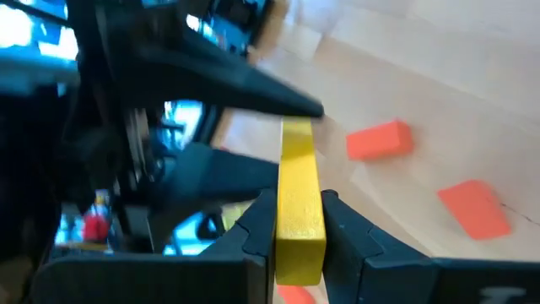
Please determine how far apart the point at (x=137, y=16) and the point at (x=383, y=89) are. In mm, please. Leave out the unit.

292

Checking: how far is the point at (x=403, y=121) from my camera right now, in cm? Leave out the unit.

29.8

